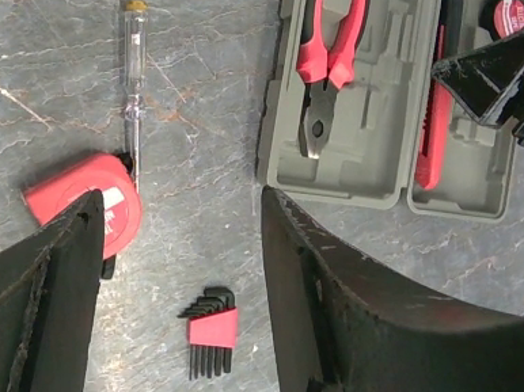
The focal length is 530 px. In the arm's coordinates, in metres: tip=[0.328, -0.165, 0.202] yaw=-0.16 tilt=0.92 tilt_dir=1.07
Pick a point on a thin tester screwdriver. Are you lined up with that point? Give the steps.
Thin tester screwdriver: at (136, 8)
Where the gripper would land, going straight down: (56, 163)
Error right in the picture ≈ 0.046 m
Error up in the picture ≈ 0.094 m
Picture right, in the arm's axes = (cos(yaw), sin(yaw)) = (cos(-0.16), sin(-0.16)) = (0.987, -0.159)
Picture up, in the arm's axes = (-sin(yaw), cos(yaw)) = (0.159, 0.987)
Move = error right × picture right + error up × picture up = 0.046 × (0.987, -0.159) + 0.094 × (0.159, 0.987) = (0.060, 0.085) m
New position = tip + move = (0.328, -0.165) + (0.060, 0.085) = (0.388, -0.080) m
Distance to move = √(0.060² + 0.085²) = 0.104 m
Lined up (within 0.02 m)? 0.104 ≥ 0.02, so no
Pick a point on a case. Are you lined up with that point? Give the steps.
Case: at (365, 167)
Where the gripper would land, going straight down: (56, 163)
Error right in the picture ≈ 0.234 m
Error up in the picture ≈ -0.009 m
Picture right, in the arm's axes = (cos(yaw), sin(yaw)) = (cos(-0.16), sin(-0.16)) = (0.987, -0.159)
Picture up, in the arm's axes = (-sin(yaw), cos(yaw)) = (0.159, 0.987)
Move = error right × picture right + error up × picture up = 0.234 × (0.987, -0.159) + (-0.009) × (0.159, 0.987) = (0.230, -0.046) m
New position = tip + move = (0.328, -0.165) + (0.230, -0.046) = (0.558, -0.211) m
Distance to move = √(0.230² + (-0.046)²) = 0.235 m
Lined up (within 0.02 m)? 0.235 ≥ 0.02, so no
